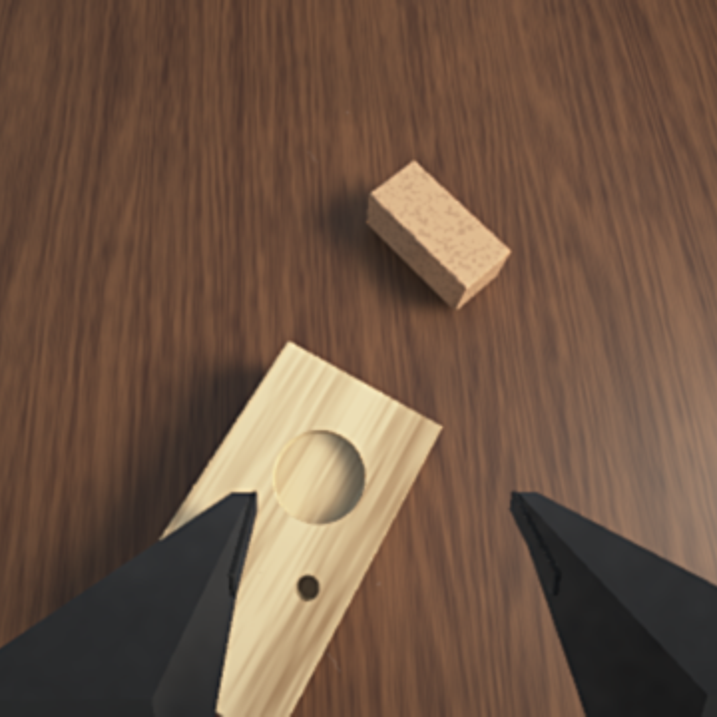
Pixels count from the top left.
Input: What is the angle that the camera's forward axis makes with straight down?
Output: 18°
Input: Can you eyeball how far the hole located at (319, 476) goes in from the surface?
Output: 1 centimeter
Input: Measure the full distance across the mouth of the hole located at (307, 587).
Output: 1 centimeter
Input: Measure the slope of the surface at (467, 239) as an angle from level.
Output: 0°
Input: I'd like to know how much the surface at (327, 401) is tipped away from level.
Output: 0°
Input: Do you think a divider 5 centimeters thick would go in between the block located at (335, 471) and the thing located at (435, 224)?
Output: yep
